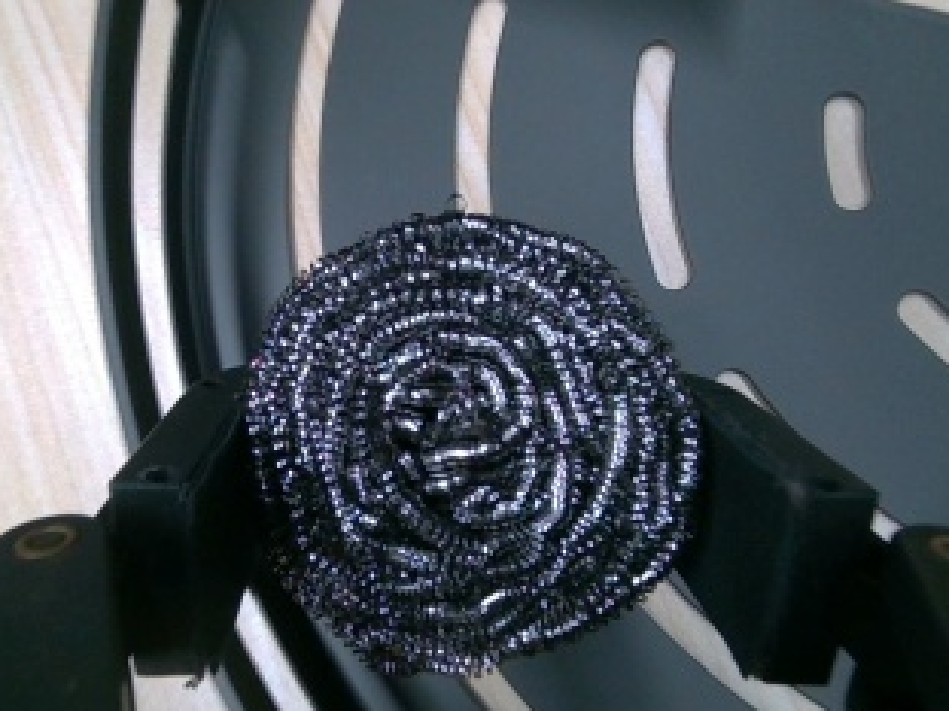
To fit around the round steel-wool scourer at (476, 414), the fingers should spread 51 millimeters.
